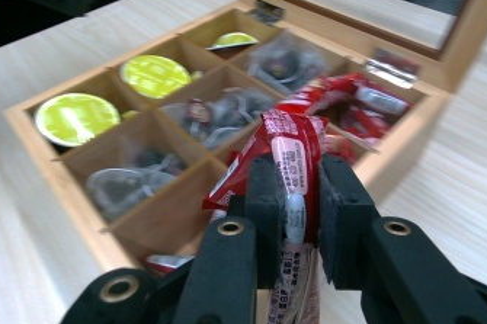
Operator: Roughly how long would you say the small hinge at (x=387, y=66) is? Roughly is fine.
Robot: About 38 mm.
